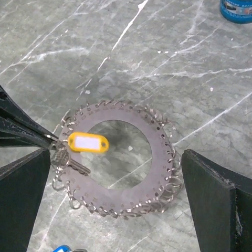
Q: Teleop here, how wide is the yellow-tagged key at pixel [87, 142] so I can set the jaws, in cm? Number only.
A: 2.1
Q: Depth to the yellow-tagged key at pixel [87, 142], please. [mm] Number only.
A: 260
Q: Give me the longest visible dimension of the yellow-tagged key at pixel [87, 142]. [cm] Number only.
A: 4.8
